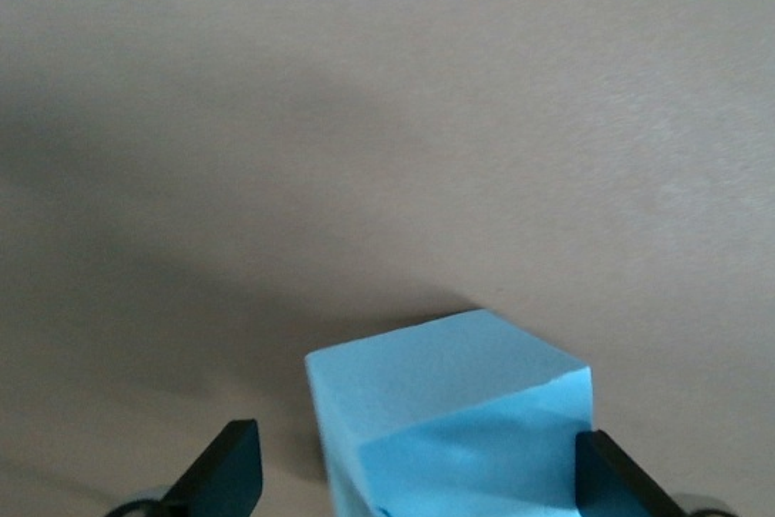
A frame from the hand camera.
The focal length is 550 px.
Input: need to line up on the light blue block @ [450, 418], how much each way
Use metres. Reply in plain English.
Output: I'd say 0.009m right and 0.021m up.
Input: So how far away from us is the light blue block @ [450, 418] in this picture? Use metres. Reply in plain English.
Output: 0.127m, roughly.
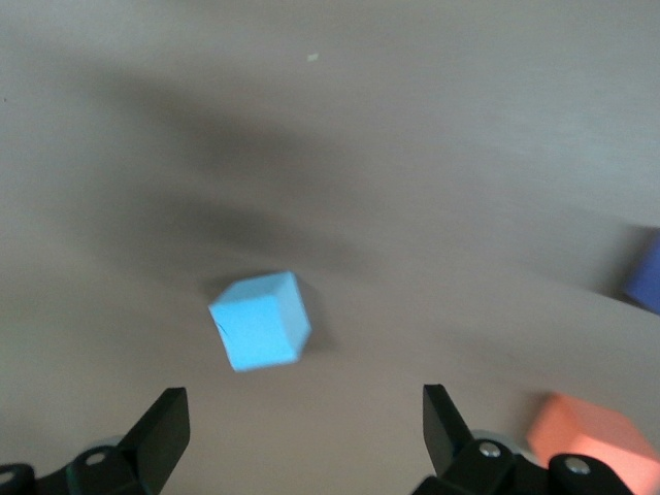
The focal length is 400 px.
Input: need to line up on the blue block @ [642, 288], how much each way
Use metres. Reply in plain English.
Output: I'd say 0.257m right and 0.012m up.
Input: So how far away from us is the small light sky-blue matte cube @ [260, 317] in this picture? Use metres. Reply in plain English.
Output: 0.319m, roughly.
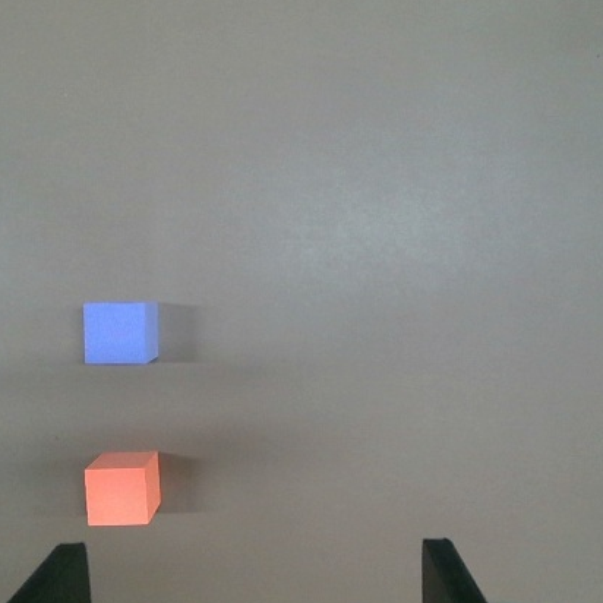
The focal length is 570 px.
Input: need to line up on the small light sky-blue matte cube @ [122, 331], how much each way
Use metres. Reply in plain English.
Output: I'd say 0.152m left and 0.028m up.
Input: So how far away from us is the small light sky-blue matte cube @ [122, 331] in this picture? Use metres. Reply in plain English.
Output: 0.550m, roughly.
